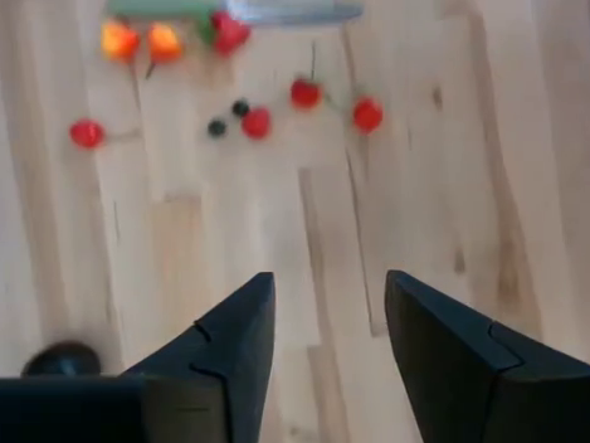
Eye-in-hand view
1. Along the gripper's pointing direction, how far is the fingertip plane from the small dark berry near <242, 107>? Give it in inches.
10.4 in
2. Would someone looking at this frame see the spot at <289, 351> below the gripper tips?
yes
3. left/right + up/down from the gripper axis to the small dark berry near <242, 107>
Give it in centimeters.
6.0 cm left, 2.8 cm up
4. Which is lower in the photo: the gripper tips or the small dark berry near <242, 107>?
the gripper tips
